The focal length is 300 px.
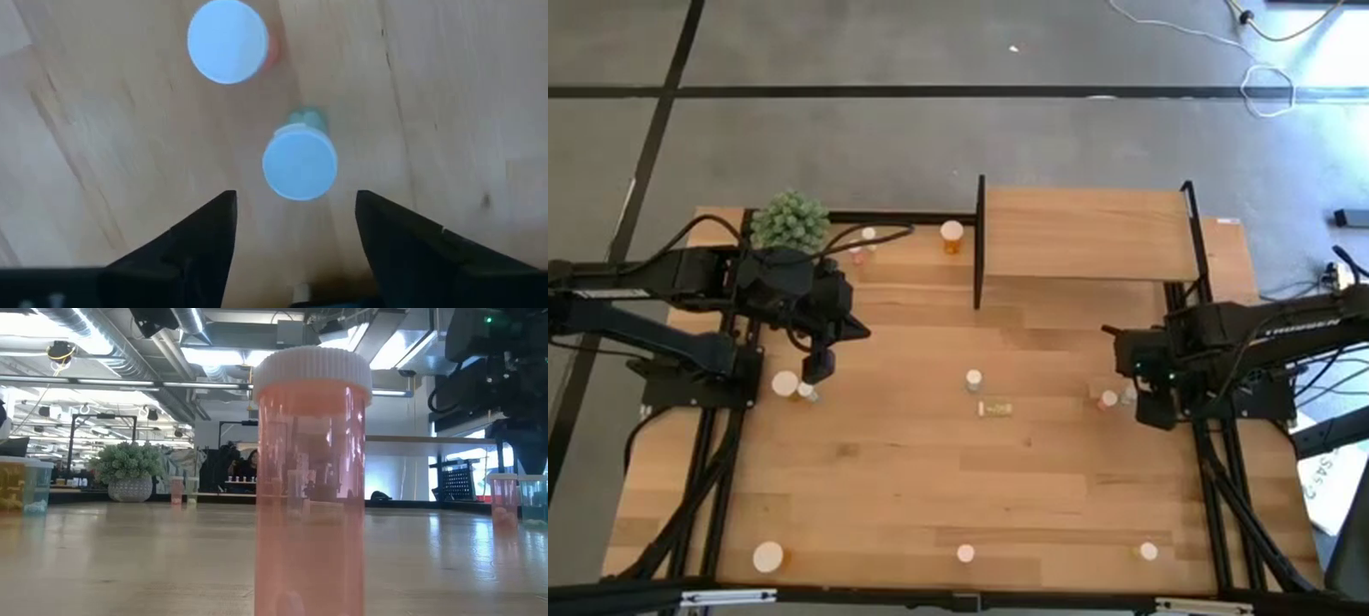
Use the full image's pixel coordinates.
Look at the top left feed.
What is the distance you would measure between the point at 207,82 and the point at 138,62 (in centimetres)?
4.0

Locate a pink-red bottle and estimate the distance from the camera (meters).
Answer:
[226,40], 0.093 meters

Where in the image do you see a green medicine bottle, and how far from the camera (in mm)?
(298, 162), 101 mm

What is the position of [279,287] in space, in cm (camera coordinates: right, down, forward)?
(0.4, 8.8, 19.4)

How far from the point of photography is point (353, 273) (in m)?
0.18

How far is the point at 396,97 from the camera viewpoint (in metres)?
0.15

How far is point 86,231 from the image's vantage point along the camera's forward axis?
0.20 meters

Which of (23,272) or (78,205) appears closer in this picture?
(23,272)

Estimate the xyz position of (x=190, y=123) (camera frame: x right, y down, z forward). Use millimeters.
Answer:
(-48, -17, 169)

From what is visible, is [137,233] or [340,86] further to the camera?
[137,233]

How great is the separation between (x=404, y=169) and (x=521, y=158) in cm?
5.7

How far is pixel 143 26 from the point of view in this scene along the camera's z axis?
0.16 meters

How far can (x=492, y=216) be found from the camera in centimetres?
16.1

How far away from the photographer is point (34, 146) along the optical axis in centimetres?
18.9

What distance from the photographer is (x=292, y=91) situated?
156mm

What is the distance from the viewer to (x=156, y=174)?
18.2 centimetres

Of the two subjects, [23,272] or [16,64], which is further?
[16,64]

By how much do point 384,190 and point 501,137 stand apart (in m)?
0.06
